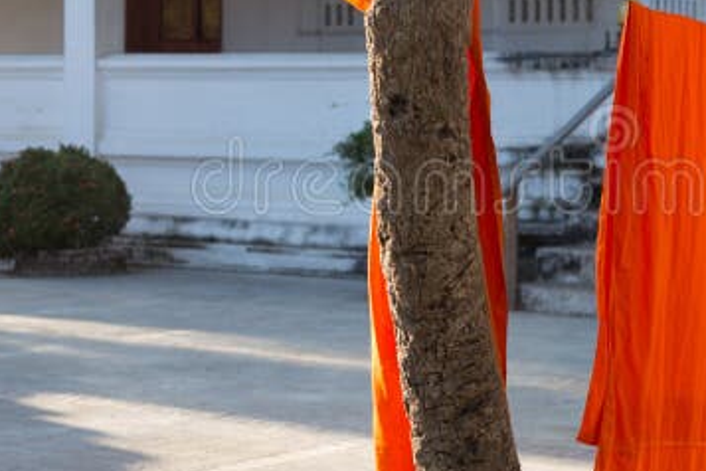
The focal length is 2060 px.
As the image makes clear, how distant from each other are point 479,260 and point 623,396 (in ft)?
5.93

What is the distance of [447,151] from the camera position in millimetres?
4286

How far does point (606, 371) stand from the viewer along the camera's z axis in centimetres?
598

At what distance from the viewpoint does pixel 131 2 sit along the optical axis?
72.8 feet

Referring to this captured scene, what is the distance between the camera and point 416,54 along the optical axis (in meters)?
4.27

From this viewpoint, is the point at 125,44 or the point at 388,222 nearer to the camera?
the point at 388,222

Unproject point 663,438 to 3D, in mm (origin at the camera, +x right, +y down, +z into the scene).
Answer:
(924, 604, 6112)

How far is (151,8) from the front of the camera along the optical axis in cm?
2220

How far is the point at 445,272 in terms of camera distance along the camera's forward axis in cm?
426

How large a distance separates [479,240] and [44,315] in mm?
10165

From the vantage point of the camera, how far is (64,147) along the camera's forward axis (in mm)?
17497

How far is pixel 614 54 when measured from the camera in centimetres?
1663

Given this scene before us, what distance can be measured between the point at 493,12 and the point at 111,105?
373cm

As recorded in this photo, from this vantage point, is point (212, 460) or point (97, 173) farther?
point (97, 173)

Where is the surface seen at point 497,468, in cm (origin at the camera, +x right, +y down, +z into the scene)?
(30, 48, 426)

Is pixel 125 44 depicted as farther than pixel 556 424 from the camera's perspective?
Yes

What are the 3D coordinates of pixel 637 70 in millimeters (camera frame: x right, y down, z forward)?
(831, -482, 5964)

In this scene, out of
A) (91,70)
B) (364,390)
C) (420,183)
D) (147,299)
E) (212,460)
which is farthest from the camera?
(91,70)

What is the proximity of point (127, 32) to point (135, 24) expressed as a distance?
0.12 m

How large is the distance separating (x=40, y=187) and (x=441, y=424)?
42.4ft

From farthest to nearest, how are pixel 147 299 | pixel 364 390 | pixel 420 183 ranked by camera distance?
1. pixel 147 299
2. pixel 364 390
3. pixel 420 183

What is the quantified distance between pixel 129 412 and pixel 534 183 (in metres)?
6.69

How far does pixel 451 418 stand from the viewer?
4.25 m
